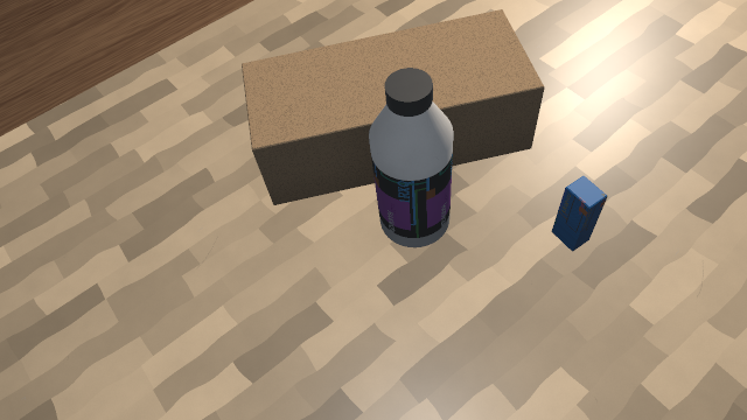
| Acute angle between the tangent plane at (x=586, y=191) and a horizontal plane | 0° |
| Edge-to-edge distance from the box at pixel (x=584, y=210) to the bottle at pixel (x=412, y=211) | 81 mm |
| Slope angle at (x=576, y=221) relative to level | 90° |
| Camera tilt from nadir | 34° |
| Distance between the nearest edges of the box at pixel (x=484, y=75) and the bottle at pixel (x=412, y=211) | 14 mm |
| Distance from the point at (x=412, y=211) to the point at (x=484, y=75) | 131 mm |
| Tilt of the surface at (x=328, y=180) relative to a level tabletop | 90° |
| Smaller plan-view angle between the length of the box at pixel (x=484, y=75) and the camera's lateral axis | 12° |
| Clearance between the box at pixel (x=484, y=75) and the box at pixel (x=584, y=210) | 79 mm |
